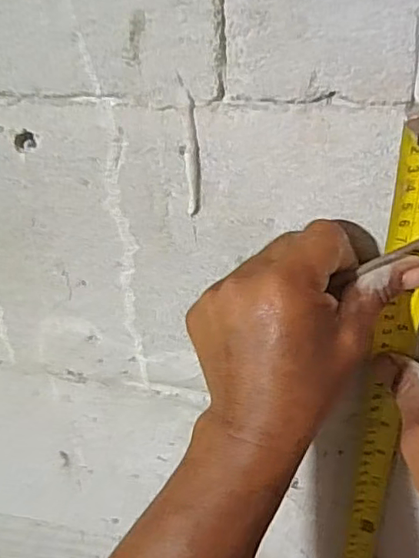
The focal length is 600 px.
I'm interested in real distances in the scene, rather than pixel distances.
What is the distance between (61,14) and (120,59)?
0.034m

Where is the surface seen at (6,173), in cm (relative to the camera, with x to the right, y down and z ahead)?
(-11.8, -6.1, 35.2)

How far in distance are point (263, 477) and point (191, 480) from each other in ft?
0.118

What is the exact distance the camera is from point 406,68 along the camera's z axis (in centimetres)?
26.3

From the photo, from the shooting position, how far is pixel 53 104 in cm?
31.9

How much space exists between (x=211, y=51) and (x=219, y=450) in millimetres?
189

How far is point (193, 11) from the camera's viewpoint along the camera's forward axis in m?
0.276

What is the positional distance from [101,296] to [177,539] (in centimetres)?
16.8

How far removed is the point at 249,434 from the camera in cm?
28.1

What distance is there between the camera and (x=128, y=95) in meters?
0.306

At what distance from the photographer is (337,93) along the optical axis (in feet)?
0.911

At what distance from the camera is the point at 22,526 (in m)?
0.583

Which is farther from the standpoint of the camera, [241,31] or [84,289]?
[84,289]

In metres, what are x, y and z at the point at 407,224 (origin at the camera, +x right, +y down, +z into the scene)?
(0.099, -0.027, 0.298)

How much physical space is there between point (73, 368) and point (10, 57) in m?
0.211

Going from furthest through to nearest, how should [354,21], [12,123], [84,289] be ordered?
1. [84,289]
2. [12,123]
3. [354,21]

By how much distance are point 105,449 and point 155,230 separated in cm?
21.7

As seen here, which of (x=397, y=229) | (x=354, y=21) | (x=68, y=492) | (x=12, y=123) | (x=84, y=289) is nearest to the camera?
(x=354, y=21)

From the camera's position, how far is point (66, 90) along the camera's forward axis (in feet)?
1.025

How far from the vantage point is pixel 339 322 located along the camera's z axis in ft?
0.938

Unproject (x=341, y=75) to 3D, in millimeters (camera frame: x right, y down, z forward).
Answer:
(59, -91, 271)

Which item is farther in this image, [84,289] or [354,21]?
[84,289]

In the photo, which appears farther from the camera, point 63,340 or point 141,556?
point 63,340
